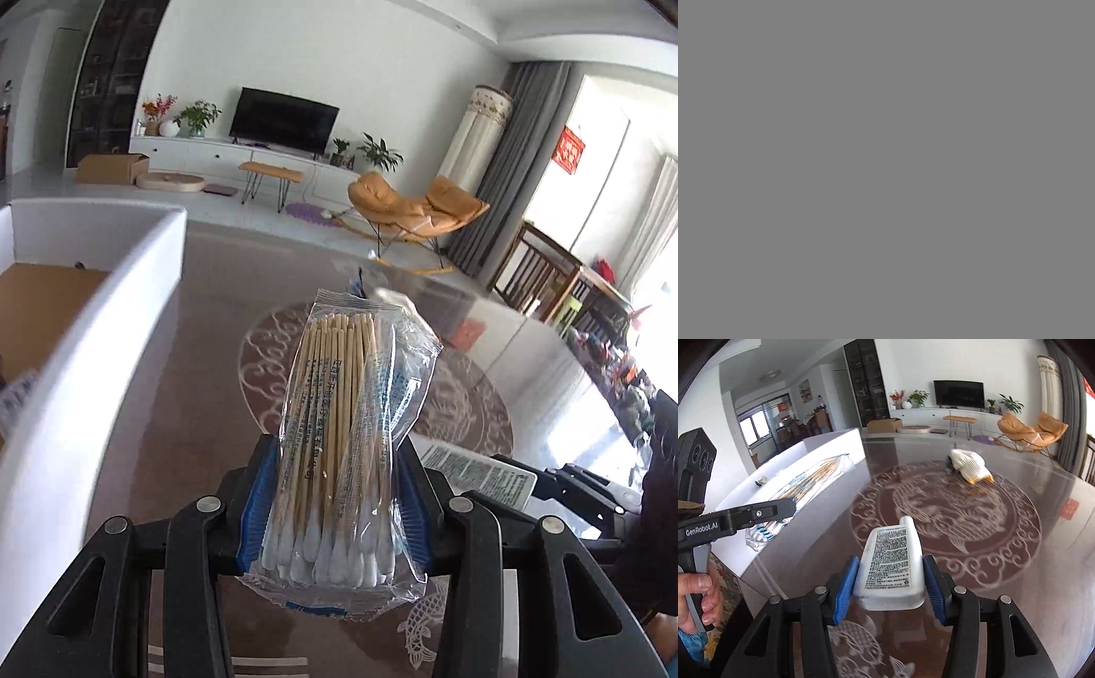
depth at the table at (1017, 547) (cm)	17.1
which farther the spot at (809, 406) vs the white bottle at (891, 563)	spot at (809, 406)
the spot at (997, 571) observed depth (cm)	15.7
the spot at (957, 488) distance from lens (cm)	29.1
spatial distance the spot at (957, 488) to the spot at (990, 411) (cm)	280.2
